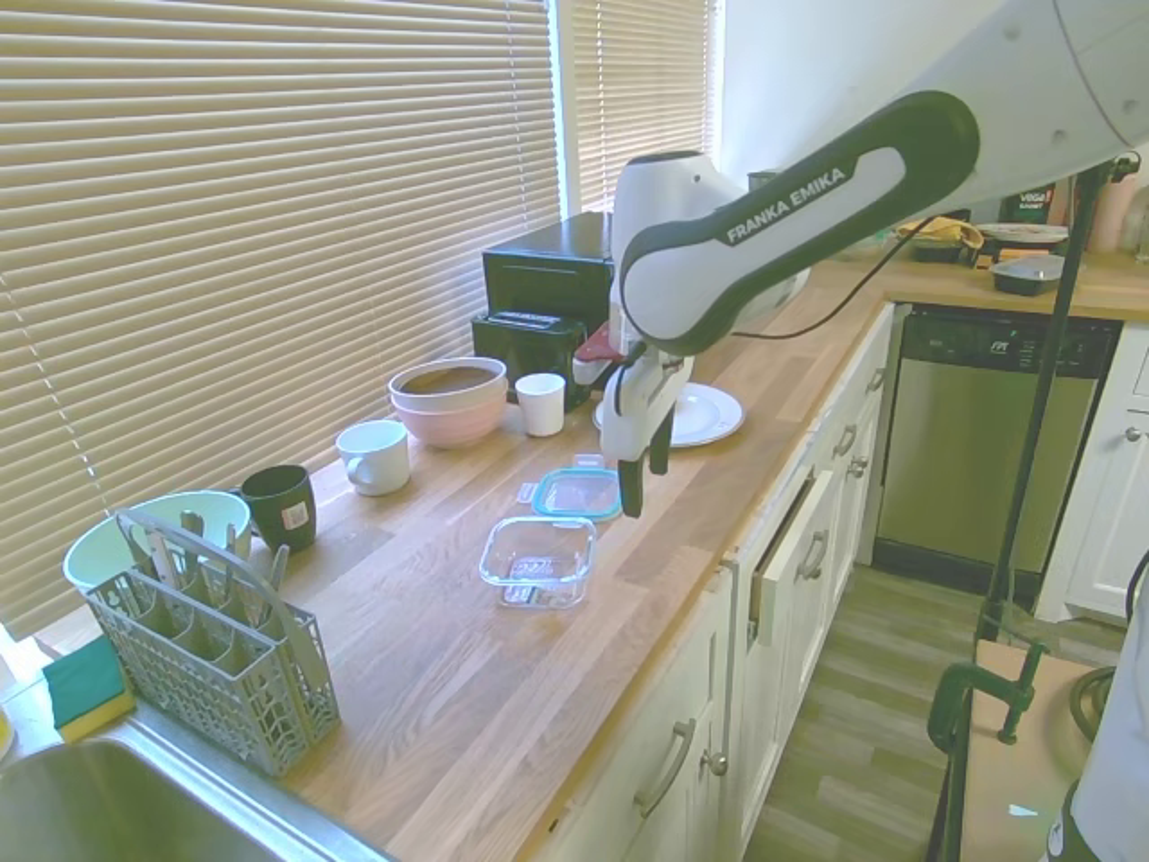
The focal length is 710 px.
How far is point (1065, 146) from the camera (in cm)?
39.1
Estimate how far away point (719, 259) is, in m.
0.489
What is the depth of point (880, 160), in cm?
41.4
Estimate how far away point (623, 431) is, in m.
0.652
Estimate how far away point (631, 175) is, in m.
0.611
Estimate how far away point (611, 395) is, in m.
0.646
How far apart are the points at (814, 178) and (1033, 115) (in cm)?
11.5
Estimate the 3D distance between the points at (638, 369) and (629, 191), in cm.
15.7
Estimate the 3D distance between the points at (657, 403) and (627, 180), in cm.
21.2
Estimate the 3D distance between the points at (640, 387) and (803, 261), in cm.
21.2
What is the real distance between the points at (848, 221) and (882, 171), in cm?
3.3
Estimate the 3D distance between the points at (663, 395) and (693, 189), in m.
0.208
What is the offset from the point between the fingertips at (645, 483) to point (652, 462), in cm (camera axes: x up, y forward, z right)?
2.3, 3.2, 1.2
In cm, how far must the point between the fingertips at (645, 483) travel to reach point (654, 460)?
4.1
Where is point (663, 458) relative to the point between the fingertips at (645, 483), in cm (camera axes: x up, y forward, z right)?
2.7, 2.3, 2.3
